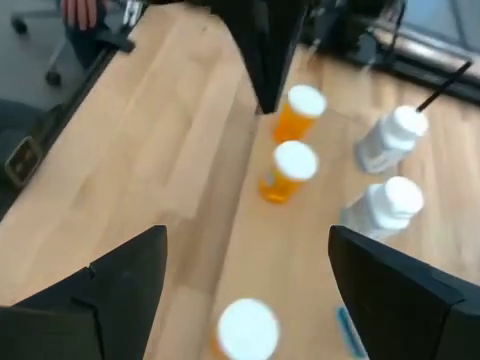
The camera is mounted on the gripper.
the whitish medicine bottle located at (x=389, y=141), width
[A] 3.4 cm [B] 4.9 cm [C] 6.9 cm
[B]
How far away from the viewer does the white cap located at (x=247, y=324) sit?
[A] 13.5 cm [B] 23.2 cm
[B]
